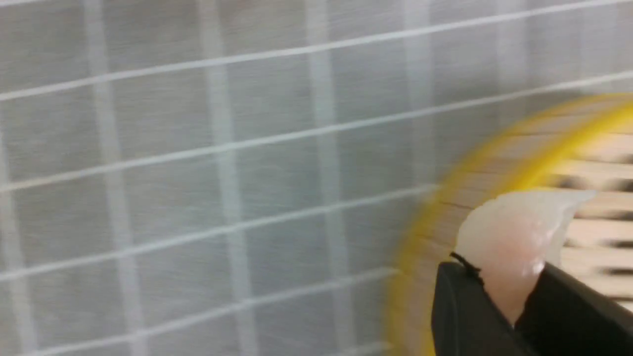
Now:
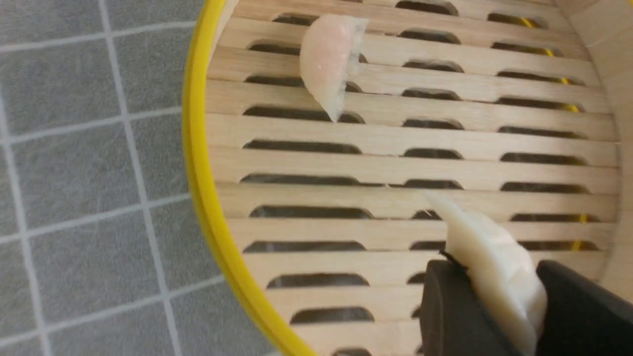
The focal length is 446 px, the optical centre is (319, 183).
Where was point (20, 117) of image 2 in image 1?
[258, 278]
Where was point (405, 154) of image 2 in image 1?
hidden
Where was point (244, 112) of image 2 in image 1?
hidden
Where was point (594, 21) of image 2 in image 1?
out of view
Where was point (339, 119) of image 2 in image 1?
hidden
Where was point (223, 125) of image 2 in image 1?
hidden
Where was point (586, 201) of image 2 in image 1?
out of view
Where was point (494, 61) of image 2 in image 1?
out of view
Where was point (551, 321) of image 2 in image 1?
on the gripper
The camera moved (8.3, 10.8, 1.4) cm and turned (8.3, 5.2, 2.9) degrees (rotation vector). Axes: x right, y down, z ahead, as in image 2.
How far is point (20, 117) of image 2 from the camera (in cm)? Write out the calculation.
Same point in image 1: (258, 278)
Lens distortion: small
Without the rotation = (258, 278) rotated by (-8.3, -5.2, -2.9) degrees = (219, 355)
Shift in y = 355 - 117 = 238 px
Pixels from centre = 355 - 183 = 172 px
Depth = (focal length × move down - pixels from centre × move ahead) / shift = (446 × 10.8 - 172 × 1.4) / 238 = (4816.8 - 240.8) / 238 = 4576 / 238 = 19.2 cm
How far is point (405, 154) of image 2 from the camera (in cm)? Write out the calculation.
Same point in image 1: hidden, so can't triangulate
Depth by eye ≈ 20.8 cm
